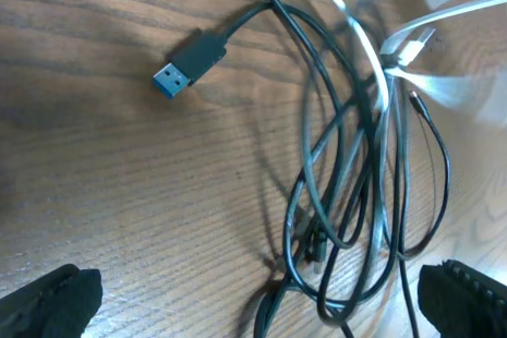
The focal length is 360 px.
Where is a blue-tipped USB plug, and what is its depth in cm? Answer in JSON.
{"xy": [203, 52], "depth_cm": 17.4}
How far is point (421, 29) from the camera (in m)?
0.399
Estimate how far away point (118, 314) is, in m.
0.138
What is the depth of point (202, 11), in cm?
18.4
